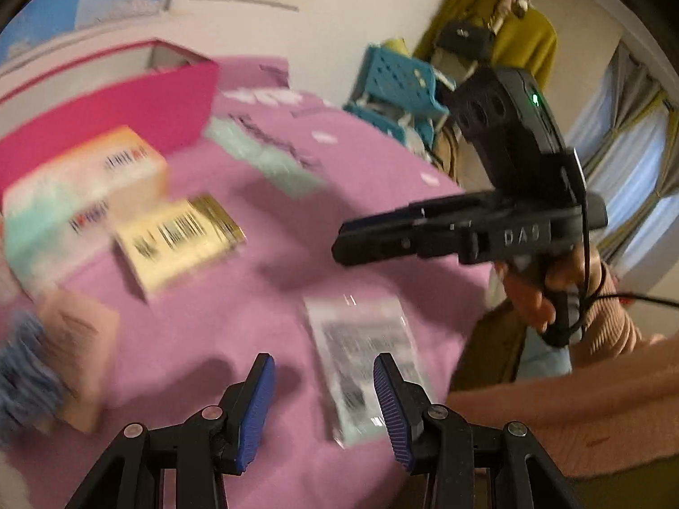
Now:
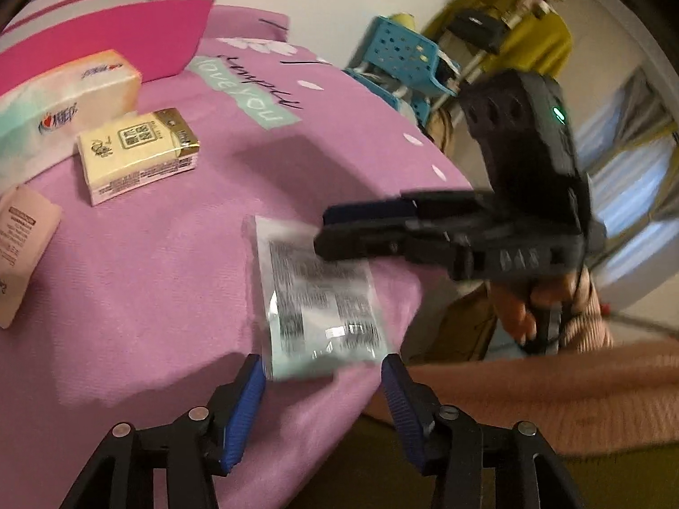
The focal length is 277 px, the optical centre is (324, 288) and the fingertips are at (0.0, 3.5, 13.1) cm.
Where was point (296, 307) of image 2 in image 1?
[355, 383]
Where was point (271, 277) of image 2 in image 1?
[329, 357]
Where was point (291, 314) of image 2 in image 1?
[352, 389]
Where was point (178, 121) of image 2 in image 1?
[215, 207]
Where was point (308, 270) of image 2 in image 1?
[361, 347]
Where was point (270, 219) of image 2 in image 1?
[319, 301]
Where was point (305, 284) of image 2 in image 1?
[360, 360]
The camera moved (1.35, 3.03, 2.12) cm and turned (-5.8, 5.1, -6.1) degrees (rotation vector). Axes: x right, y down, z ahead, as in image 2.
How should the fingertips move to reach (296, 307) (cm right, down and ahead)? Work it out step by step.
In image 1: (355, 383)
Lens distortion: too large to triangulate
Depth ≈ 13.8 cm
Right of the camera = (x - centre x) * depth / focal length = (296 - 324) * 13.8 / 277 = -1.4 cm
Down from the camera = (y - centre y) * depth / focal length = (307 - 288) * 13.8 / 277 = 0.9 cm
Offset = (right, down, depth) - fingertips = (-1.4, 0.9, 13.8) - (0.0, 3.5, 13.1) = (-1.4, -2.6, 0.7) cm
Between the fingers? no
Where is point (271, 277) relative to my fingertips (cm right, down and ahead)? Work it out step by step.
In image 1: (329, 357)
Lens distortion: small
Without the rotation = (329, 357) rotated by (5.8, -5.1, 6.1) degrees = (299, 327)
Shift in y = 327 - 277 = 50 px
Pixels from centre = 327 - 288 = 39 px
Depth = (focal length * move down - pixels from centre * move ahead) / shift = (277 * 3.03 - 39 * 2.12) / 50 = (839.31 - 82.68) / 50 = 756.63 / 50 = 15.1 cm
Right of the camera = (x - centre x) * depth / focal length = (271 - 324) * 15.1 / 277 = -2.9 cm
Down from the camera = (y - centre y) * depth / focal length = (277 - 288) * 15.1 / 277 = -0.6 cm
Offset = (right, down, depth) - fingertips = (-2.9, -0.6, 15.1) - (0.0, 3.5, 13.1) = (-2.9, -4.1, 2.0) cm
Between the fingers? no
